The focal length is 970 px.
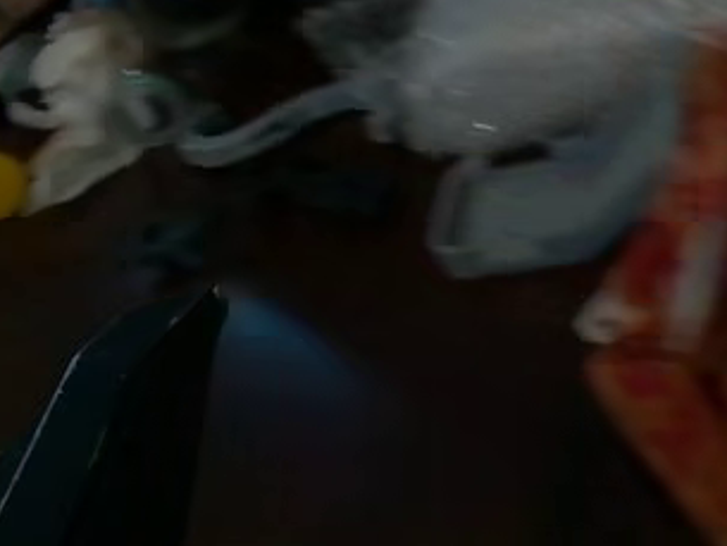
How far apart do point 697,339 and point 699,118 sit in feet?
0.14

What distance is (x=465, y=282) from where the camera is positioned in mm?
287

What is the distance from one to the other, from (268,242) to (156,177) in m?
0.10

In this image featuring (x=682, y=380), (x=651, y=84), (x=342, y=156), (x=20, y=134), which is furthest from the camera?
(x=20, y=134)

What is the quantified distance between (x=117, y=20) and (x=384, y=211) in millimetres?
251

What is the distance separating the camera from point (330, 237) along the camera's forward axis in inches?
13.13

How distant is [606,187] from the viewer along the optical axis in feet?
0.90

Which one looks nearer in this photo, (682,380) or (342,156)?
(682,380)

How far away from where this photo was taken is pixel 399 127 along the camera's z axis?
1.151 ft

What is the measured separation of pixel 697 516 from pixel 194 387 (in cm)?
12.2

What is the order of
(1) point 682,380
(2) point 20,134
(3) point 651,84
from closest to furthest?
(1) point 682,380 → (3) point 651,84 → (2) point 20,134

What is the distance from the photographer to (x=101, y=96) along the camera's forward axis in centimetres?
45.7

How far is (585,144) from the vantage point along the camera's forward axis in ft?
0.97

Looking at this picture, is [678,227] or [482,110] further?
[482,110]

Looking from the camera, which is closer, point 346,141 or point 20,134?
point 346,141

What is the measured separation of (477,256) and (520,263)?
14 millimetres

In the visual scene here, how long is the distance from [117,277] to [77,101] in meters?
0.13

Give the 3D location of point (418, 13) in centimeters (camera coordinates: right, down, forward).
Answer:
(1.9, -8.9, 31.6)

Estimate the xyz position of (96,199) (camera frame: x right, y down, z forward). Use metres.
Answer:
(-0.119, -0.034, 0.432)

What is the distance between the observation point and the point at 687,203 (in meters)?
0.19

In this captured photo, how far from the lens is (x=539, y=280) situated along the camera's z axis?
274mm

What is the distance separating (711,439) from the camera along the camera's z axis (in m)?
0.18

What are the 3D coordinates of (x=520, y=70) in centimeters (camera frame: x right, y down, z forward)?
(4.9, -6.3, 28.8)
